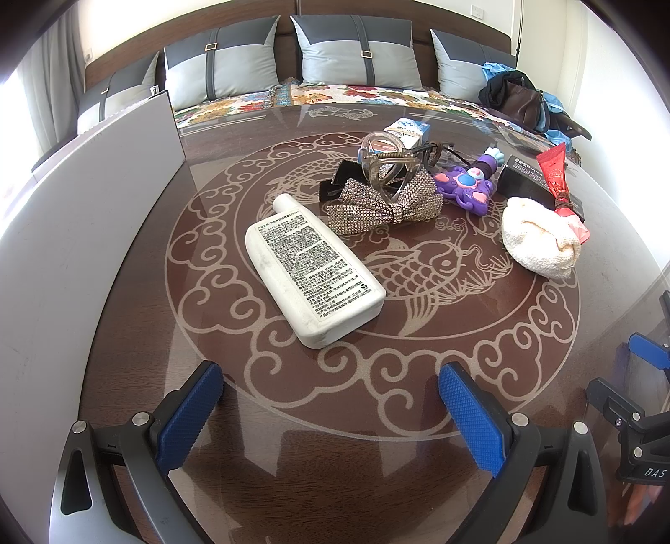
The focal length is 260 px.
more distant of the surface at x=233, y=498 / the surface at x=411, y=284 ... the surface at x=411, y=284
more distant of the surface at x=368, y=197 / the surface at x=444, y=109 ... the surface at x=444, y=109
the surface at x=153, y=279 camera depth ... 14.9 centimetres
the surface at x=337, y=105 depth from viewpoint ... 38.7 centimetres
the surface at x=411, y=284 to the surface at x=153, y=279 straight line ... 16.9 centimetres
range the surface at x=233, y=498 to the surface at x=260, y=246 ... 13.0 centimetres
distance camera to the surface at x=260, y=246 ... 14.0 centimetres
